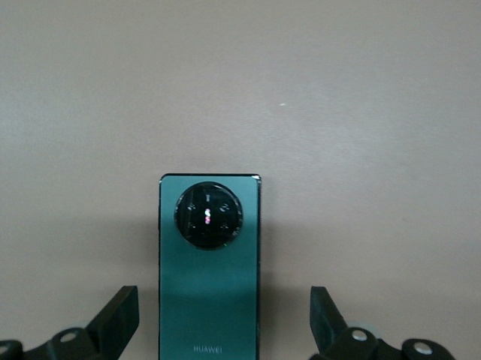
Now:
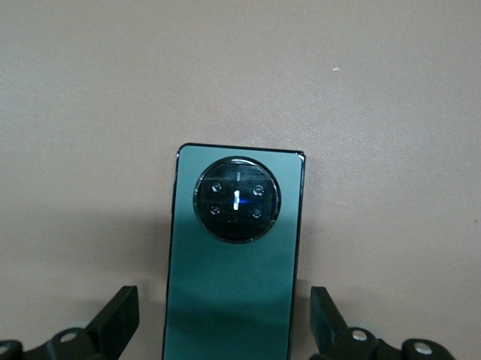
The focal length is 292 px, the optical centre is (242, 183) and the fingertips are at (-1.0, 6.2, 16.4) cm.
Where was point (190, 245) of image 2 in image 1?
[174, 253]
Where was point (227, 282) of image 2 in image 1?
[205, 280]
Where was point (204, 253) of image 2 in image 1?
[185, 258]
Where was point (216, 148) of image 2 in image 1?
[189, 176]
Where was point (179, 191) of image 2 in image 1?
[163, 212]
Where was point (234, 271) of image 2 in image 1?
[210, 271]
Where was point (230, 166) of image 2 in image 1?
[201, 190]
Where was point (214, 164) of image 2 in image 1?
[189, 189]
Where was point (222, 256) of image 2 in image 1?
[200, 261]
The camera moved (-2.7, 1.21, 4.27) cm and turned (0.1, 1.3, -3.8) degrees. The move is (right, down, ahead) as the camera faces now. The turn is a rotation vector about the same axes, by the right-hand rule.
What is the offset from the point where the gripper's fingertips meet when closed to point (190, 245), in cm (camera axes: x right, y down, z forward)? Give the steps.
In image 1: (174, 253)
Lens distortion: small
With the camera's turn undone = (174, 253) rotated by (-0.1, -1.3, 3.8) degrees = (162, 249)
Disparity in x = 162 - 190 = -28 px
Pixels from centre = 162 - 242 = -80 px
Depth = (focal length * move right - pixels from centre * move ahead) / disparity = (292 * (-2.7) - (-80) * 4.27) / (-28) = (-788.4 - (-341.6)) / (-28) = -446.8 / (-28) = 16.0 cm
Right of the camera = (x - centre x) * depth / focal length = (190 - 242) * 16.0 / 292 = -2.8 cm
Down from the camera = (y - centre y) * depth / focal length = (245 - 183) * 16.0 / 292 = 3.4 cm
From the fingertips = (right, down, depth) - fingertips = (-2.8, 3.4, 16.0) - (-1.0, 6.2, 16.4) = (-1.8, -2.8, -0.4) cm
Is that point where the fingertips would close? no
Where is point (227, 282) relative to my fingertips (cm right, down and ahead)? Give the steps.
In image 1: (205, 280)
Lens distortion: small
With the camera's turn undone = (205, 280) rotated by (-0.1, -1.3, 3.8) degrees = (192, 278)
Disparity in x = 192 - 227 = -35 px
Pixels from centre = 192 - 242 = -50 px
Depth = (focal length * move right - pixels from centre * move ahead) / disparity = (292 * (-2.7) - (-50) * 4.27) / (-35) = (-788.4 - (-213.5)) / (-35) = -574.9 / (-35) = 16.4 cm
Right of the camera = (x - centre x) * depth / focal length = (227 - 242) * 16.4 / 292 = -0.8 cm
Down from the camera = (y - centre y) * depth / focal length = (282 - 183) * 16.4 / 292 = 5.6 cm
From the fingertips = (right, down, depth) - fingertips = (-0.8, 5.6, 16.4) - (-1.0, 6.2, 16.4) = (0.2, -0.6, 0.0) cm
Is that point where the fingertips would close? yes
